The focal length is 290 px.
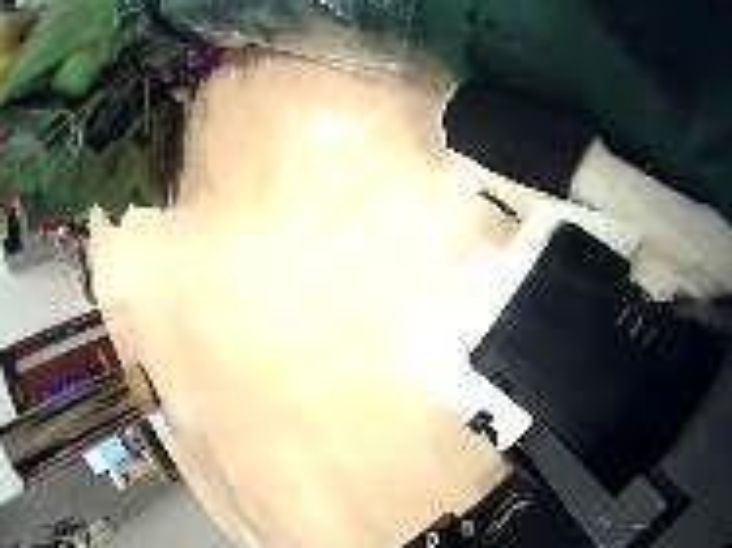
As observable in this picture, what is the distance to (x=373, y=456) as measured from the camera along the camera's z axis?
12.9 centimetres

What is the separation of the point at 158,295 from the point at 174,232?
0.345 ft

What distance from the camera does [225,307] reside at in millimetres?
175

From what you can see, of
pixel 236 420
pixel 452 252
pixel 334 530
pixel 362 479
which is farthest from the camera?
pixel 236 420

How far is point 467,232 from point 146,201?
0.187 m

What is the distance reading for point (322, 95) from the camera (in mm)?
97

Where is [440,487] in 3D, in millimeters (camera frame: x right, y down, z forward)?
(35, 95, 109)

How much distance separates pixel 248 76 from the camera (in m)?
0.115

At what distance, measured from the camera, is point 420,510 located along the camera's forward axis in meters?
0.120

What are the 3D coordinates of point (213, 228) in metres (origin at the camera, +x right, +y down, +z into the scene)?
(-0.088, -0.028, 0.160)

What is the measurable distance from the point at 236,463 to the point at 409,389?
281 mm

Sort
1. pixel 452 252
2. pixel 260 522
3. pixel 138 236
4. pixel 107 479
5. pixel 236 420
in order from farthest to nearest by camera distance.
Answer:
pixel 107 479 > pixel 260 522 > pixel 138 236 > pixel 236 420 > pixel 452 252

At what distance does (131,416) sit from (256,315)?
1.605 feet

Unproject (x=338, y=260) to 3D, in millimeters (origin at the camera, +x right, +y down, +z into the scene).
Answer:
(-10, -5, 111)

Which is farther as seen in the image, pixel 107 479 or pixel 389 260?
pixel 107 479

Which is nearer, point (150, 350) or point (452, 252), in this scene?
point (452, 252)

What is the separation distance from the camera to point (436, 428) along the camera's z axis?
0.104 meters

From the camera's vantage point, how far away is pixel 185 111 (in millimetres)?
150

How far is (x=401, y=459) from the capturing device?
11.9 centimetres

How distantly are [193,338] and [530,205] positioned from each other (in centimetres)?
25.7

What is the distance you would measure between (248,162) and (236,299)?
0.079 m

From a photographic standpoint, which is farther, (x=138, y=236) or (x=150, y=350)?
(x=150, y=350)

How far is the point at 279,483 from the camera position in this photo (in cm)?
21.2
